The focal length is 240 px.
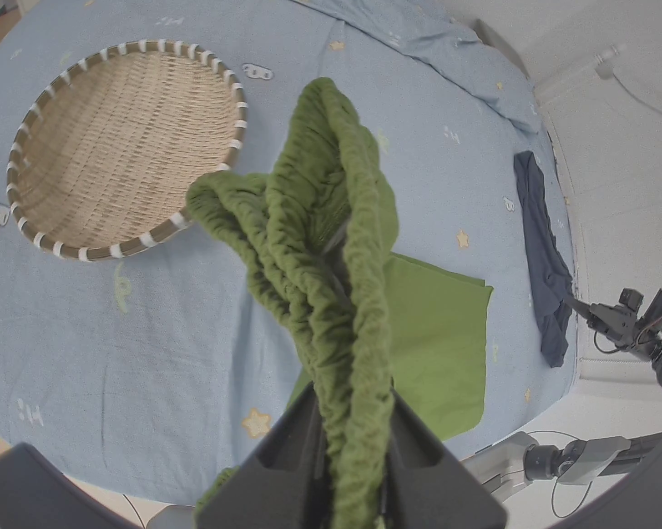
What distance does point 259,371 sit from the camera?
0.820 feet

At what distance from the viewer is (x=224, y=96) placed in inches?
9.04

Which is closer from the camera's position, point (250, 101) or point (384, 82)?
point (250, 101)

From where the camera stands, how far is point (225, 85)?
0.218 metres

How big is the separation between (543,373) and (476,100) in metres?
0.805

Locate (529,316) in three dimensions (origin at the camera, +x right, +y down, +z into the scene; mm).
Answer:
(482, 131, 455)

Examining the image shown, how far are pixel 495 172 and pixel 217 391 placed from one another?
695 mm

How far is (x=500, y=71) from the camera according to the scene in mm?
502

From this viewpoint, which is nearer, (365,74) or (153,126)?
(153,126)

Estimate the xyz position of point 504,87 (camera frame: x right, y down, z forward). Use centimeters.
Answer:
(53.0, -55.3, 50.3)

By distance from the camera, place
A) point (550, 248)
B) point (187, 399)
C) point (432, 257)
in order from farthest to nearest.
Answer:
point (550, 248), point (432, 257), point (187, 399)

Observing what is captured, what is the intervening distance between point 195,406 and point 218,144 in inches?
11.66

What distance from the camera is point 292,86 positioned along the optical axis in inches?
12.30

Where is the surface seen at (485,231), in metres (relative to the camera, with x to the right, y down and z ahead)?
(0.316, -0.067, 0.423)

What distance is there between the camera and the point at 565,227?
2.093 feet

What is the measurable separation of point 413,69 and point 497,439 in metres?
0.875

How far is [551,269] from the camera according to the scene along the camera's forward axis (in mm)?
501

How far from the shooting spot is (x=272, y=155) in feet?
0.936

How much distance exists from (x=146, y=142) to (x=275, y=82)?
0.206m

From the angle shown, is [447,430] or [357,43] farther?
[357,43]

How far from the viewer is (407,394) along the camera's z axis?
29.8 cm

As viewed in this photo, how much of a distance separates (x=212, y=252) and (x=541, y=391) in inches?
32.27

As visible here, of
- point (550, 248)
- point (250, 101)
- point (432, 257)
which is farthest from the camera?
point (550, 248)
